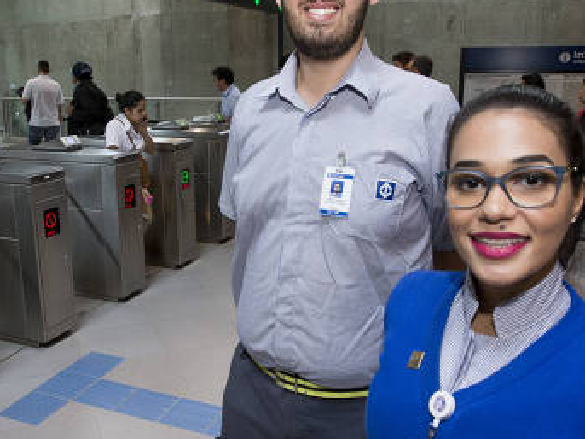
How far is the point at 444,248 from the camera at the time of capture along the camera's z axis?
1.36m

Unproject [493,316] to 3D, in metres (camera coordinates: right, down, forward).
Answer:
(0.26, 0.13, 0.81)

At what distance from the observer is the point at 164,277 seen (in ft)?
15.8

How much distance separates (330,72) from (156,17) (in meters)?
10.5

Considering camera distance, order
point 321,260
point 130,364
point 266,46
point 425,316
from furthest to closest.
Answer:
point 266,46 > point 130,364 > point 321,260 > point 425,316

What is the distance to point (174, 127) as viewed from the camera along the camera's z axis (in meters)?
6.05

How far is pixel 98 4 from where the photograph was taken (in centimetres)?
1168

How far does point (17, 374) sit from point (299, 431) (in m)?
2.49

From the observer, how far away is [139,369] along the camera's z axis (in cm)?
327

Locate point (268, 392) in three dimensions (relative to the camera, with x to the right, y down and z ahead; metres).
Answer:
(-0.05, 0.36, 1.26)

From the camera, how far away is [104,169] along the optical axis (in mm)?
4121

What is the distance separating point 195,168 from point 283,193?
4.70m

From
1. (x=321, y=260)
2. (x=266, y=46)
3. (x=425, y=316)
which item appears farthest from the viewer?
(x=266, y=46)

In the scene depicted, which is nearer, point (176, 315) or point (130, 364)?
point (130, 364)

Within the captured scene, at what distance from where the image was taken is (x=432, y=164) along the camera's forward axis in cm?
122

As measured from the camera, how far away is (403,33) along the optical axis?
9.80m

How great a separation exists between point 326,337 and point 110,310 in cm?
325

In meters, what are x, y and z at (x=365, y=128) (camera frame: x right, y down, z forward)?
(0.14, -0.18, 1.21)

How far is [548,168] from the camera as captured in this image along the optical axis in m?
0.78

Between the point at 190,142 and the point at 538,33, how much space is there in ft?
20.9

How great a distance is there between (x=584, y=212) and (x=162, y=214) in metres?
4.39

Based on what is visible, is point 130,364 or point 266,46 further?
point 266,46

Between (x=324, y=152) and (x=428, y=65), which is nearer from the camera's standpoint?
(x=324, y=152)
